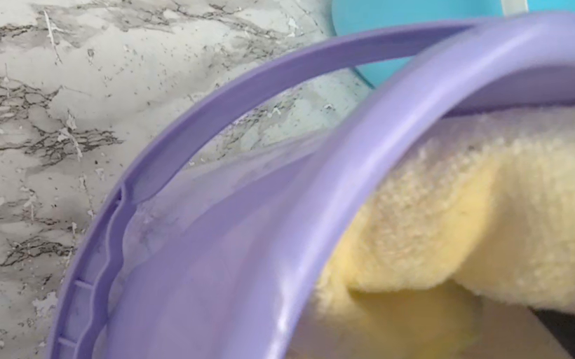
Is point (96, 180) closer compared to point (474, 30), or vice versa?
point (474, 30)

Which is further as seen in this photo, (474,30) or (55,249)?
(55,249)

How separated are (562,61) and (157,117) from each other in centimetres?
28.2

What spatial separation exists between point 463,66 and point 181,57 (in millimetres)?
325

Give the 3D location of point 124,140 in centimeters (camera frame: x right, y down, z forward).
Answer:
(-11.8, -2.6, 32.7)

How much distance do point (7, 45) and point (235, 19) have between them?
0.680 feet

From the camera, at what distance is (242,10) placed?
460 millimetres

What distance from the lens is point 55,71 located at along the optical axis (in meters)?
0.320

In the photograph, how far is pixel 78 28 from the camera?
13.72 inches

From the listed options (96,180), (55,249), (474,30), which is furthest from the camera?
(96,180)

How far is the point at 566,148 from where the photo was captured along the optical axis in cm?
11.2

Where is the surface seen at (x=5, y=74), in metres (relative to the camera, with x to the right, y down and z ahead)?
(-0.193, -0.069, 0.297)

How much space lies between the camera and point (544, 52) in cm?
11.2

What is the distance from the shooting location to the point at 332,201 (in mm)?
83

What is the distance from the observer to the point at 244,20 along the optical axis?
456 millimetres

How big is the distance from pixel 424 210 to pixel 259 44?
0.366 metres

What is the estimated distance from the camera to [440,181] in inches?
4.40

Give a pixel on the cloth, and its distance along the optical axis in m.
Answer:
[516, 219], 0.113 m
